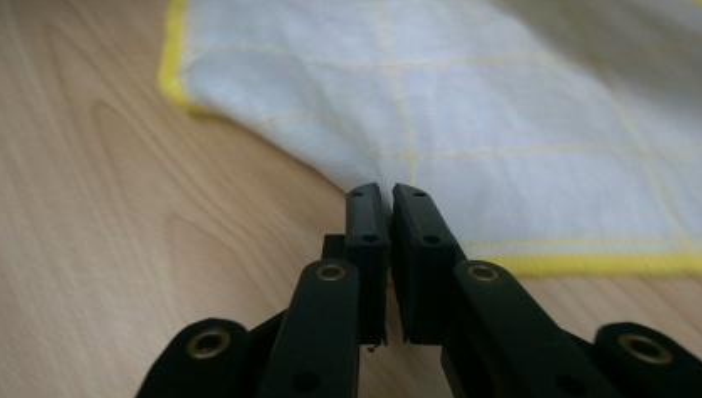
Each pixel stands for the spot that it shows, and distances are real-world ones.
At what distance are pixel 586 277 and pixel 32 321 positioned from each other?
158 mm

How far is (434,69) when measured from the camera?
0.487ft

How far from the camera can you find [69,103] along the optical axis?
136mm

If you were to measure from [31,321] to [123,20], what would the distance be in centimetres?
12.6

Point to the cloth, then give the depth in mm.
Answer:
(497, 106), 136 mm

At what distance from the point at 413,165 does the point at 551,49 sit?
0.302 feet

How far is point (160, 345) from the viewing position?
4.01 inches

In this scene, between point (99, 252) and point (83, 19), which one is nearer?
point (99, 252)

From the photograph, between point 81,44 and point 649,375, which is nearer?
point 649,375

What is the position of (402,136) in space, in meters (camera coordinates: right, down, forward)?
(0.018, -0.022, 0.127)

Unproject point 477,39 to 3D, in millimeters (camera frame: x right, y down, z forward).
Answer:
(55, -69, 158)

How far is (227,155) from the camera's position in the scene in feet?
0.416

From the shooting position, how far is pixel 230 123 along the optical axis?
0.129 metres

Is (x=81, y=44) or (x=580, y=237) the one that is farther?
(x=81, y=44)

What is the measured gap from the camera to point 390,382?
4.04 inches

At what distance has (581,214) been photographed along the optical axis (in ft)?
0.380

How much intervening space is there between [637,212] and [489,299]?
94mm

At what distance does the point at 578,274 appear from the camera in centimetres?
10.3
